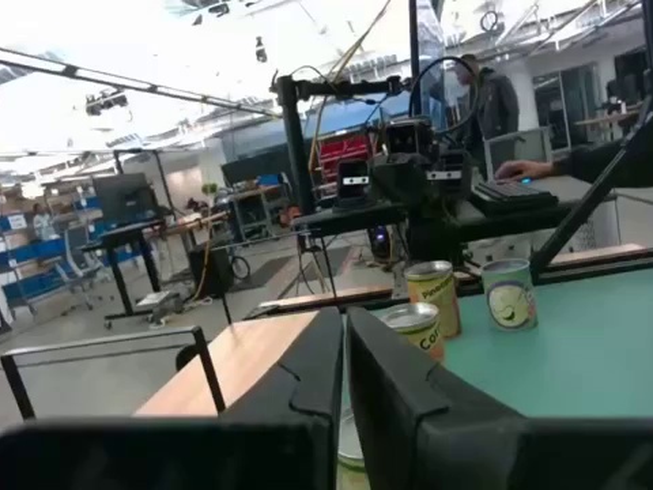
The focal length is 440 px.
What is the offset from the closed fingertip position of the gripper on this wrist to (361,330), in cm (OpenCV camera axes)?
(0.3, -0.3, -1.9)

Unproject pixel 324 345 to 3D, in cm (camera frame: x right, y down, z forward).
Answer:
(0.0, 1.9, 8.2)

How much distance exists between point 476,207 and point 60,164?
5.167 meters

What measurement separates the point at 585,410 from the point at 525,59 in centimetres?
504.5

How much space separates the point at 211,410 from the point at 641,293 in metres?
0.580

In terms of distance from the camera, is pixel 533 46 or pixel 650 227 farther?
pixel 533 46

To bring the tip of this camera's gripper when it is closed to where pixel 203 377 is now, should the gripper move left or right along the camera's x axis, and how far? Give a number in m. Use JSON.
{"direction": "left", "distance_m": 0.163}

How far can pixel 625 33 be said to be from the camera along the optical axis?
14.696 feet

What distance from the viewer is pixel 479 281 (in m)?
0.802

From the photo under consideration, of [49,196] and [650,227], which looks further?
[49,196]

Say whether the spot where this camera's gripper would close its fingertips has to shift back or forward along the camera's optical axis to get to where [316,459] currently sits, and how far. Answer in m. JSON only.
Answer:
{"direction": "back", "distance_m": 0.074}

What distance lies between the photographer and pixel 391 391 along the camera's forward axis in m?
0.068

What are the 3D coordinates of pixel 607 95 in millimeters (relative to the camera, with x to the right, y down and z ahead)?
(2843, -1511, 4599)

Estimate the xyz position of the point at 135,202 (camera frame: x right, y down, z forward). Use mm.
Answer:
(-1804, -404, 4057)

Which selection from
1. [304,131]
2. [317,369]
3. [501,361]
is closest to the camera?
[317,369]

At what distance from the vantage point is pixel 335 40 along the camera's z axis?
4726mm

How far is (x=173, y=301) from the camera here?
413.1 cm

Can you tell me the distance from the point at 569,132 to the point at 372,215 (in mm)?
4404

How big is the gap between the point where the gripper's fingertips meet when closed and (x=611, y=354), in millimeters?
496

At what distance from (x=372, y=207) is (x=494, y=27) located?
433.2cm

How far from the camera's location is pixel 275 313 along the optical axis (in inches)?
34.54

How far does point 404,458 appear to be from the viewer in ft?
0.205

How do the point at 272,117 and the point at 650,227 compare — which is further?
the point at 272,117

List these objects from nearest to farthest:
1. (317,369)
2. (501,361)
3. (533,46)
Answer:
(317,369) → (501,361) → (533,46)

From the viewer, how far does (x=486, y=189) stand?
1231mm

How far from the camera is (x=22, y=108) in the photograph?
458.7cm

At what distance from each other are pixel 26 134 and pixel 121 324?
96.69 inches
